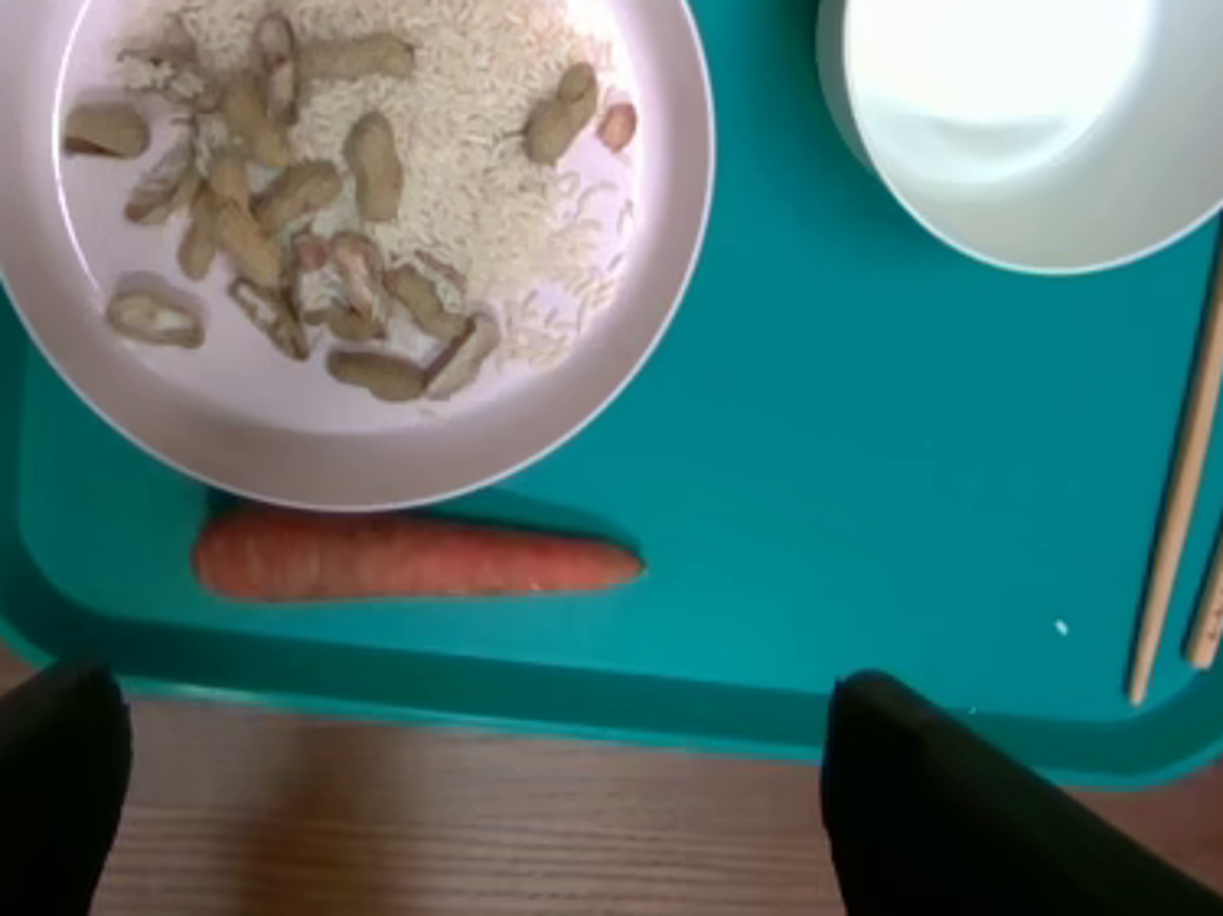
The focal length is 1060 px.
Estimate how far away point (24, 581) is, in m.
0.307
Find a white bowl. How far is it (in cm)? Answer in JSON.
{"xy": [1074, 8], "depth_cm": 28.6}
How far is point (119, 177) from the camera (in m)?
0.276
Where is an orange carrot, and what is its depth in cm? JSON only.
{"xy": [275, 552], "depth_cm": 28.8}
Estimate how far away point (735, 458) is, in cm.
32.0
